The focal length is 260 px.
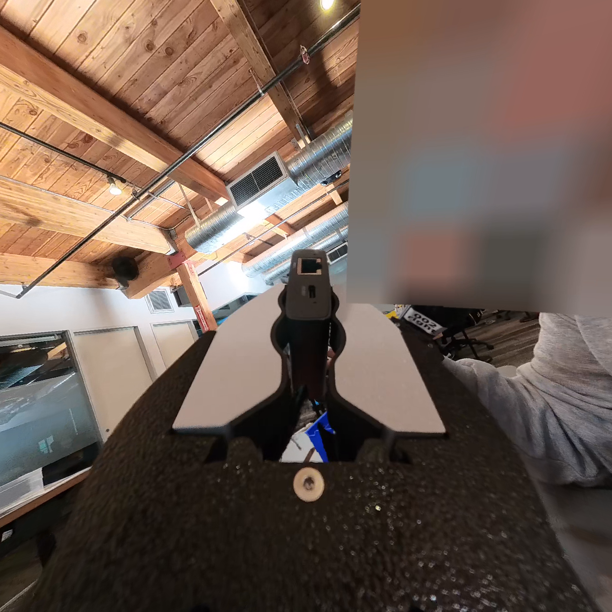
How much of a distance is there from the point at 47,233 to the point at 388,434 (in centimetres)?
444.1

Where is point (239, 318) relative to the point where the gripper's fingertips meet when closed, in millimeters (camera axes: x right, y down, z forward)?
(-27, 14, -43)

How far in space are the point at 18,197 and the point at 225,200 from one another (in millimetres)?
1909

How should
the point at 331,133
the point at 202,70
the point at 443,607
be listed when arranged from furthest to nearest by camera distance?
the point at 331,133
the point at 202,70
the point at 443,607

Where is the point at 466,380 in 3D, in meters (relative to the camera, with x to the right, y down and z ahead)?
(0.217, 0.101, 0.347)

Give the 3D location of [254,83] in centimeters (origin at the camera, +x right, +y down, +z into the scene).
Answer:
(-49.2, -212.9, 245.6)

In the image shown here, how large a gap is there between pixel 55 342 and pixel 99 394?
0.858m

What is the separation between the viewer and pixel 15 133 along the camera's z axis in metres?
2.050

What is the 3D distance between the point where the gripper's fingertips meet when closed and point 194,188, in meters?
3.290

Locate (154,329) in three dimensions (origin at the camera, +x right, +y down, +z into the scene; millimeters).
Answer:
(-2715, 415, 4609)

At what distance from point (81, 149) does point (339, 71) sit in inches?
104.95

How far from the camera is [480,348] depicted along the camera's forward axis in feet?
10.788

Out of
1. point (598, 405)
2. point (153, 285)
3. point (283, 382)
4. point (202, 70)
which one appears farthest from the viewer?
point (153, 285)

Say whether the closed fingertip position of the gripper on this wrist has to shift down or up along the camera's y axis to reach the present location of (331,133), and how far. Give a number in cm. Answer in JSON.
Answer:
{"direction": "up", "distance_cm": 172.8}

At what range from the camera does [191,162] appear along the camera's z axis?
288.8 cm

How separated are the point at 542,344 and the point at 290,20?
3.015 meters

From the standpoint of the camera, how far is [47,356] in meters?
3.174

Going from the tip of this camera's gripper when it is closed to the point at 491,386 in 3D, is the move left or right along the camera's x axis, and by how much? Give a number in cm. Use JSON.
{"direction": "right", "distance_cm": 24.7}

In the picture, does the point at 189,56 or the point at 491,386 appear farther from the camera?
the point at 189,56

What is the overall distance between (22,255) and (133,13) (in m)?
3.146

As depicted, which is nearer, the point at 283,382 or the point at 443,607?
the point at 443,607

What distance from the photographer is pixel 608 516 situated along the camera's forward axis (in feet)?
0.874

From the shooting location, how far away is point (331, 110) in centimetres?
315.9

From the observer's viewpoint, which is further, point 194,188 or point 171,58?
point 194,188

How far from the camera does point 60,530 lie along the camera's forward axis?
8.738ft

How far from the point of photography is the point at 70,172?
2530mm

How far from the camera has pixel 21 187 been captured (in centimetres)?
241.6
